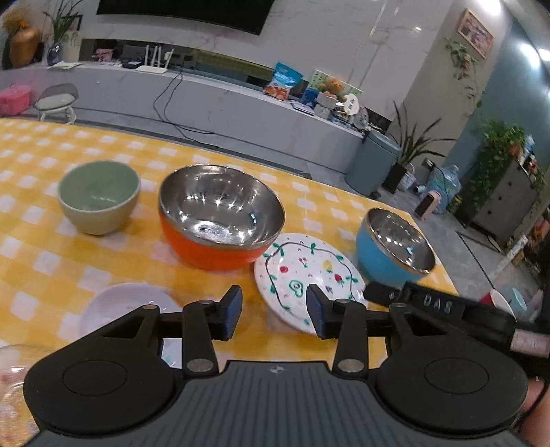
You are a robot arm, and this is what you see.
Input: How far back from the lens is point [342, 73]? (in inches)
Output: Around 60.2 inches.
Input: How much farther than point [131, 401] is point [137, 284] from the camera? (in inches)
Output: Around 6.2 inches.
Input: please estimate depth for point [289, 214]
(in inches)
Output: Around 15.4 inches.
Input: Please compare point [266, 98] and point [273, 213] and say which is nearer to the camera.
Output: Point [273, 213].
